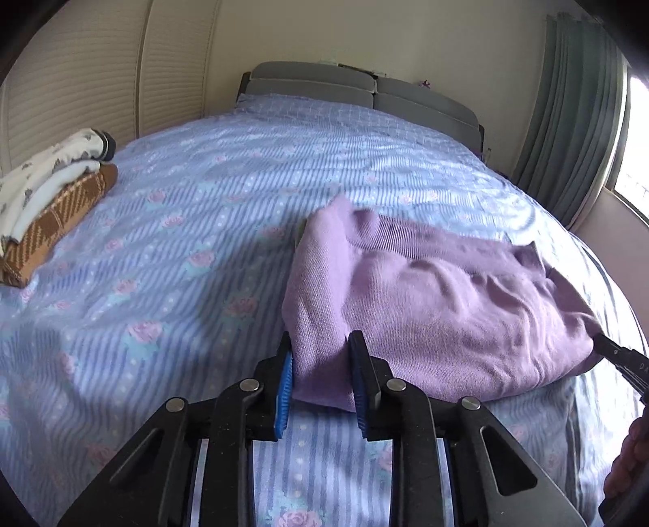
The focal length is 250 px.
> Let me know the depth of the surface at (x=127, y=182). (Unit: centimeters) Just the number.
28.2
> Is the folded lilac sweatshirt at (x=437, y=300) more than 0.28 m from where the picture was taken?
no
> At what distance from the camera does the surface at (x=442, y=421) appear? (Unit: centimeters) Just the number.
6.1
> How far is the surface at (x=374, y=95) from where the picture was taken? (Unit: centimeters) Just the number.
139.9
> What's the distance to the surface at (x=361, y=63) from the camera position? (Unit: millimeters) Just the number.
1421
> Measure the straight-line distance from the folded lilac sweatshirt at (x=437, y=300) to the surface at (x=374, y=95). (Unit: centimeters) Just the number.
181.8
